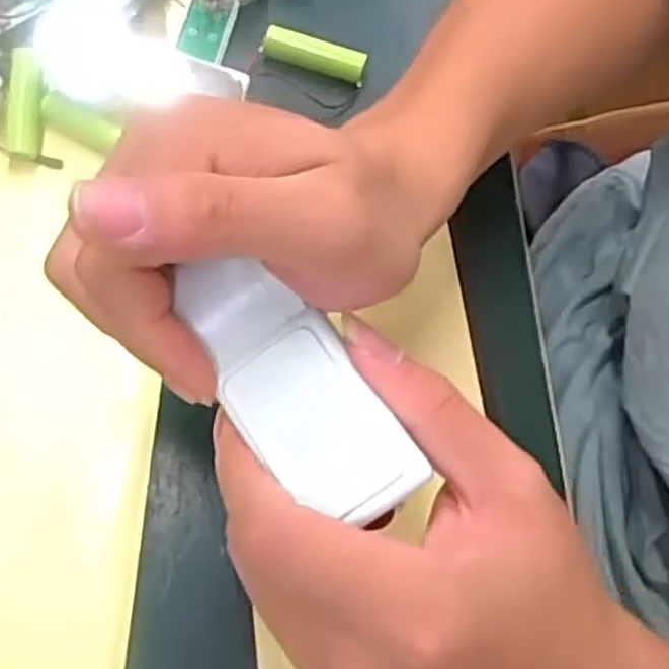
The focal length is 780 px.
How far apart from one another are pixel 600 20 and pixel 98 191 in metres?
0.208

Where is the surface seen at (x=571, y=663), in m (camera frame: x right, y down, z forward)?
(0.060, 0.084, 0.218)

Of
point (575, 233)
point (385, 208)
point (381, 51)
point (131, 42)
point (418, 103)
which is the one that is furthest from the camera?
point (575, 233)

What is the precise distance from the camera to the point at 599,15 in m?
0.289

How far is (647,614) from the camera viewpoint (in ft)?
1.378

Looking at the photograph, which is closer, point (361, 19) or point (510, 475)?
point (510, 475)

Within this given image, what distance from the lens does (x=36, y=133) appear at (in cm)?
34.3

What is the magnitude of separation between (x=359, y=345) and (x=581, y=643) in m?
0.096

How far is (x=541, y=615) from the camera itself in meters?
0.215

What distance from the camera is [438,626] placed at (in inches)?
7.75

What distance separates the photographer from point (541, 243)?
47.4cm

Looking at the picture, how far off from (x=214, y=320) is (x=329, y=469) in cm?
5.2

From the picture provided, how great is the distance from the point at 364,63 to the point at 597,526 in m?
0.263

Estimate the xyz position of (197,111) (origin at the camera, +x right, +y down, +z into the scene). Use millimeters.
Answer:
(-36, -59, 201)

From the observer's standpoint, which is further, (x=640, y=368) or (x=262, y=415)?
(x=640, y=368)

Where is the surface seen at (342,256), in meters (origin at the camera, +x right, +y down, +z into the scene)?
(0.002, -0.020, 0.197)

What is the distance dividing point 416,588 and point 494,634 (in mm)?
23

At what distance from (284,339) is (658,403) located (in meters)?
0.185

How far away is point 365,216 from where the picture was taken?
200 mm

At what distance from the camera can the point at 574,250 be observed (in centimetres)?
46.3

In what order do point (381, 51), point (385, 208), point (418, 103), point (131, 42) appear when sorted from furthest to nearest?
1. point (381, 51)
2. point (131, 42)
3. point (418, 103)
4. point (385, 208)

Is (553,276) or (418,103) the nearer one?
(418,103)

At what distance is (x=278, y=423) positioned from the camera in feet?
0.726
